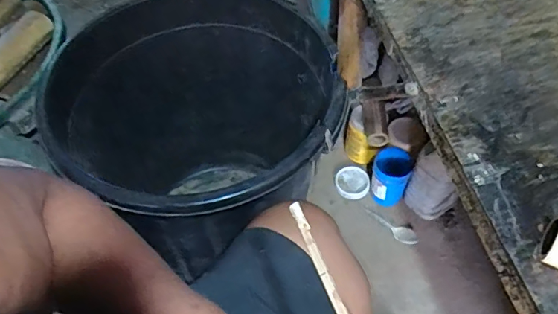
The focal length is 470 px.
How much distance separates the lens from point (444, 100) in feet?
2.237

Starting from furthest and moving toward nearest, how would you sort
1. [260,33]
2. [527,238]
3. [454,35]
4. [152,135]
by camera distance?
[152,135] > [260,33] > [454,35] > [527,238]

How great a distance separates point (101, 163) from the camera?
92.0 centimetres

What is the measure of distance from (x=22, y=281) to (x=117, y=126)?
0.716 metres

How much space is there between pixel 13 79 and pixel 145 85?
1.012ft

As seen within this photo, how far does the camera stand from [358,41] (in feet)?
3.510

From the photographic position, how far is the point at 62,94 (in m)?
0.775

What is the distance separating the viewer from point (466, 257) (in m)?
1.110

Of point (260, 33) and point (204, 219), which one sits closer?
point (204, 219)

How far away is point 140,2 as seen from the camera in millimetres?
859

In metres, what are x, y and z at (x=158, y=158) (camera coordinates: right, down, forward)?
(-0.288, 0.004, 1.096)

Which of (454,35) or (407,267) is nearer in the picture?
(454,35)

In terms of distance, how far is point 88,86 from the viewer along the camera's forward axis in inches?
33.65

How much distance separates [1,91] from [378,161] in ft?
2.678

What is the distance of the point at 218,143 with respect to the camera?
1219 millimetres

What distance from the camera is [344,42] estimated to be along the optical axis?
106.9cm

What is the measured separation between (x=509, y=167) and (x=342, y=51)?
552mm

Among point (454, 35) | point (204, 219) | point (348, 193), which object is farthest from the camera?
point (348, 193)

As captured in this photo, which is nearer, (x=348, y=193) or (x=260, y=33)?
(x=260, y=33)

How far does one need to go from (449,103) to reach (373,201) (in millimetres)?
554

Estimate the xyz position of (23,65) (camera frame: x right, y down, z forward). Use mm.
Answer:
(-425, -151, 753)

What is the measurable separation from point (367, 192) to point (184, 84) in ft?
1.758

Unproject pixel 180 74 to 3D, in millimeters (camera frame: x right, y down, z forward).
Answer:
(-217, -183, 1014)
